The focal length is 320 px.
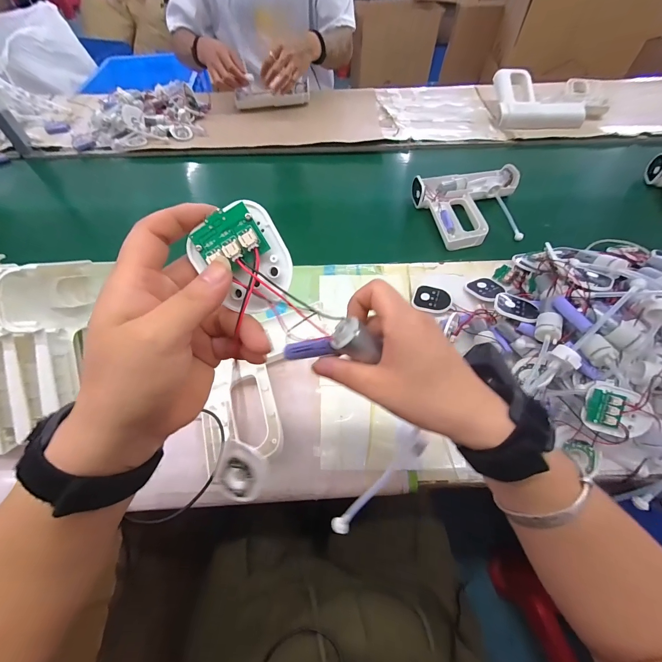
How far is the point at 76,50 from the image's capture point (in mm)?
1239

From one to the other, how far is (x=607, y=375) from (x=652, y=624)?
0.243m

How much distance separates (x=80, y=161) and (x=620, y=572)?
120.2 centimetres

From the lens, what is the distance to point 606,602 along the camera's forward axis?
20.6 cm

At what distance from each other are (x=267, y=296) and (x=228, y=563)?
490 millimetres

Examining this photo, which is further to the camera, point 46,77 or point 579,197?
point 46,77

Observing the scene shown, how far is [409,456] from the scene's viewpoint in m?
0.367

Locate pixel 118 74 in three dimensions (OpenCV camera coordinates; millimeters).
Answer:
(-869, -1049, 1297)

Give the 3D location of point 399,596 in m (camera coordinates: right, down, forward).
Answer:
(0.078, 0.302, 0.360)

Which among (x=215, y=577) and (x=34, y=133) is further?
(x=34, y=133)

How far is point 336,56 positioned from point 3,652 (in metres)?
1.239

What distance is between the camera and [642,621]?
195 millimetres

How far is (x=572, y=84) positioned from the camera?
89.0cm

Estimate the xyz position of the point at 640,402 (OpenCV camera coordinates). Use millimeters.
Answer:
(311, 72, 319)

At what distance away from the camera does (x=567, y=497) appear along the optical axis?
0.637 feet

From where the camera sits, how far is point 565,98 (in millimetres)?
875

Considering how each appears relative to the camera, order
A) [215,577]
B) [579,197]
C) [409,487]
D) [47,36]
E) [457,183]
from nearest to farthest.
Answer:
[409,487] → [215,577] → [457,183] → [579,197] → [47,36]

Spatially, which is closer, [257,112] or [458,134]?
[458,134]

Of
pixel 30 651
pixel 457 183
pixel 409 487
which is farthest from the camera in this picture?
pixel 457 183

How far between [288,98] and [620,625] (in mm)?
1104

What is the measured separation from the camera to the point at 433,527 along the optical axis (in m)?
0.478

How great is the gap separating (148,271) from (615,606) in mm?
346

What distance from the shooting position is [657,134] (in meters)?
0.785
